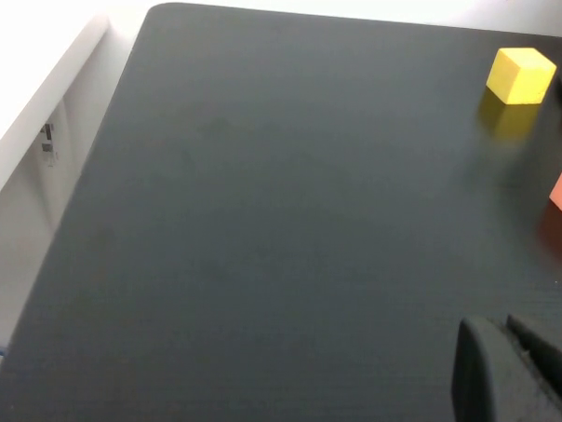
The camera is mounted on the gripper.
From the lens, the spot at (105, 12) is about 64 cm away.
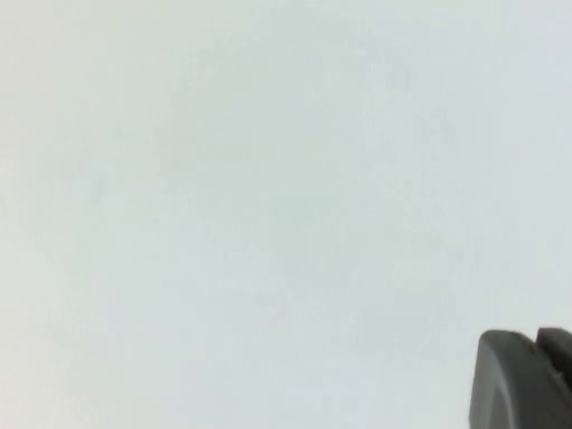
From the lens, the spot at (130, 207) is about 34 cm away.
